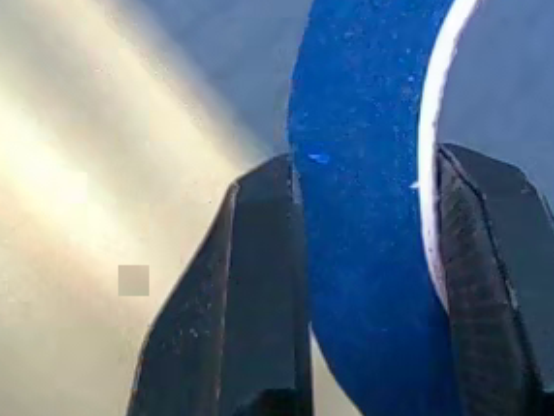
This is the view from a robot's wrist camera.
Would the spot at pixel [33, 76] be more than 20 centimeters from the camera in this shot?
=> Yes
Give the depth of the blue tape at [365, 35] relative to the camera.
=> 9.3 centimeters
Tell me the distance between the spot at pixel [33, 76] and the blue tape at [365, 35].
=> 21.3 centimeters
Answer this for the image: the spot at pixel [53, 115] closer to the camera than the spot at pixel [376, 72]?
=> No
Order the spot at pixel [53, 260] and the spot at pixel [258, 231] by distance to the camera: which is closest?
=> The spot at pixel [258, 231]
